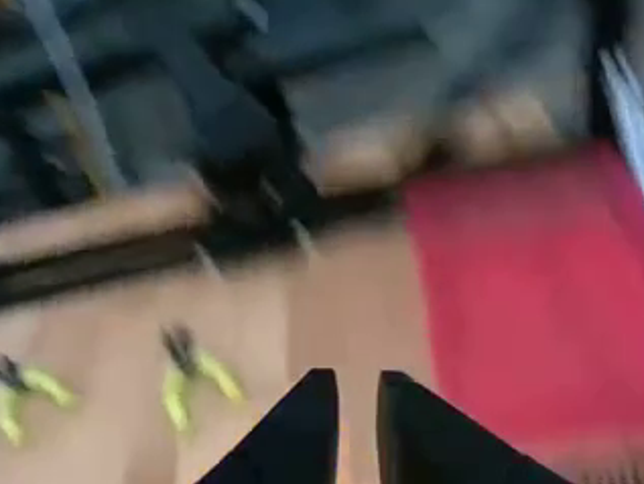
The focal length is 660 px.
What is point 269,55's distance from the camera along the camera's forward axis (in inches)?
36.92

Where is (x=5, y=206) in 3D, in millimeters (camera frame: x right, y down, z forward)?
(-1357, -151, 2755)

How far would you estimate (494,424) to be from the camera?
478 mm

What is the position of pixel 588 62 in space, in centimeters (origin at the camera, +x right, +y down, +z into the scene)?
(24.4, -16.4, 62.7)

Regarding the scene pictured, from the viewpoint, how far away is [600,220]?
0.624m

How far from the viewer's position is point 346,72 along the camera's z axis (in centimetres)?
97.3

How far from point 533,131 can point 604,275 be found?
0.807ft

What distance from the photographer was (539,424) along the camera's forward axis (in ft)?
1.553

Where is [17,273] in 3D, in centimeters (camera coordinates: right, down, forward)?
(-36.7, 3.8, 77.2)

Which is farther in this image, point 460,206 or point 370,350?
point 460,206

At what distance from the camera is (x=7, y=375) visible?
0.634m

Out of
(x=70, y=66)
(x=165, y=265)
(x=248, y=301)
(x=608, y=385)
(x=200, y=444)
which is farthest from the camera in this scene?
(x=70, y=66)

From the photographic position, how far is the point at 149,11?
2.206 feet

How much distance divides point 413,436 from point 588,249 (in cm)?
56.9

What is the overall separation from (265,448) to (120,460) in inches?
20.36

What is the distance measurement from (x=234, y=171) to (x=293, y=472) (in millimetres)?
600

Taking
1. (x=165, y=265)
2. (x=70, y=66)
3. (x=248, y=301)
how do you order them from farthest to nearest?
(x=70, y=66) → (x=165, y=265) → (x=248, y=301)

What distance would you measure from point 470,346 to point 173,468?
0.262m

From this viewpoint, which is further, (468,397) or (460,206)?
(460,206)

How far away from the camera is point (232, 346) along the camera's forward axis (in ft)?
2.013

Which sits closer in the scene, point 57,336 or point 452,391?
point 452,391

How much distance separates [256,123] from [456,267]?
0.759ft

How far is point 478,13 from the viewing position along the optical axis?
93.6cm
